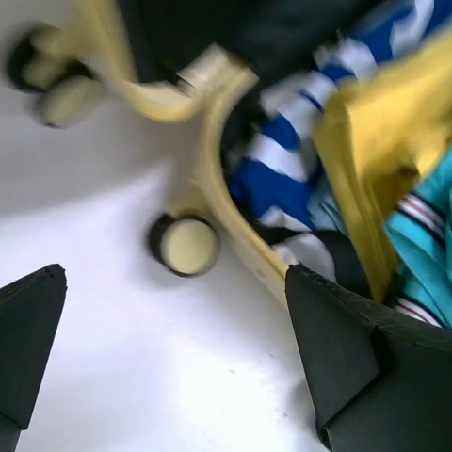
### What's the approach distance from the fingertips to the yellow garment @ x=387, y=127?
136 mm

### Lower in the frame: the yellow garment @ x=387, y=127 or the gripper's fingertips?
the gripper's fingertips

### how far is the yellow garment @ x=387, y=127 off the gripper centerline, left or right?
146 mm to the right

